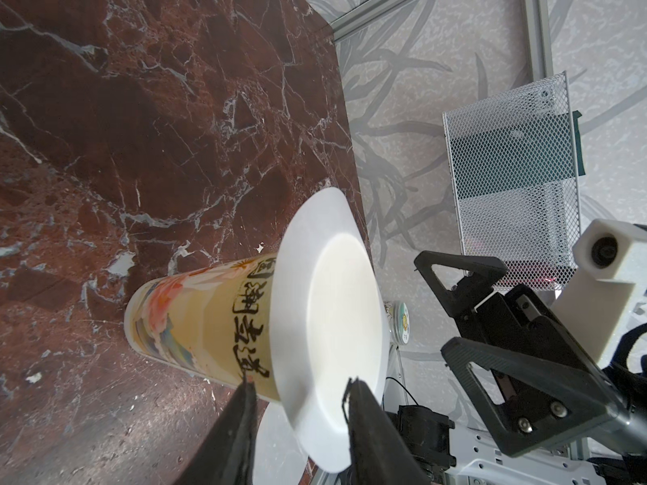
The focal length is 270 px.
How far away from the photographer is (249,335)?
11.9cm

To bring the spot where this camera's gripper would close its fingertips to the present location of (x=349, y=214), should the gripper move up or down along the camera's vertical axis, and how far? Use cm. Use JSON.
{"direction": "up", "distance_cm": 6.4}

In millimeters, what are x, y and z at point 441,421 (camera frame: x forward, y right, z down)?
(464, 191, 275)

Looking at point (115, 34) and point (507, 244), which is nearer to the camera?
point (115, 34)

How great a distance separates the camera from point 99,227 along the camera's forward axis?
184mm

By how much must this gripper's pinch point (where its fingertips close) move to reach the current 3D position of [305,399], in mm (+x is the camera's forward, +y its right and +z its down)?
(2, 1, 2)

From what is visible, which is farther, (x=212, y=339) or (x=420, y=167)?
(x=420, y=167)

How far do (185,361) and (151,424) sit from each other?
0.097 metres

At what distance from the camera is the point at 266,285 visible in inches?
4.87

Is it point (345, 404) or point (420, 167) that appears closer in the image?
point (345, 404)

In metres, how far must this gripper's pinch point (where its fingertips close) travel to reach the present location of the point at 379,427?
0.033

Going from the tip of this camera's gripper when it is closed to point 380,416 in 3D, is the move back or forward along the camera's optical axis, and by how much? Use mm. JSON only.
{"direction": "back", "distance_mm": 19}

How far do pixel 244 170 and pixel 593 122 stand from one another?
647 millimetres

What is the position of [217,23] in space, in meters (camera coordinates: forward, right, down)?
(0.310, -0.125, -0.241)

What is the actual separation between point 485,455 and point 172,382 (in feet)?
1.510

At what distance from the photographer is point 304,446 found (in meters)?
0.093

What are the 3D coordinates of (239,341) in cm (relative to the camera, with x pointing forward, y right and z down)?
(12.3, -3.9, 4.3)

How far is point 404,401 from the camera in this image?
2.588ft

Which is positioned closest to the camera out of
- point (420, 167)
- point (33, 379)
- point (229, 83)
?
point (33, 379)

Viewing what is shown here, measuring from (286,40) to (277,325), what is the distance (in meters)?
0.491

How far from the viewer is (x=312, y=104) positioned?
505 millimetres

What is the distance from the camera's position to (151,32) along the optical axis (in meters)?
0.234

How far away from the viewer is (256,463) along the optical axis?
292 millimetres

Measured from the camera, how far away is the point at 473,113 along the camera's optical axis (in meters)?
0.525

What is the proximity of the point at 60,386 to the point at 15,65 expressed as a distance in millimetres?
188

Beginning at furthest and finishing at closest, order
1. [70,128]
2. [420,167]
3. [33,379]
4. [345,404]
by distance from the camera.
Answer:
[420,167] > [70,128] > [33,379] > [345,404]

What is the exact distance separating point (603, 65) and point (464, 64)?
223 millimetres
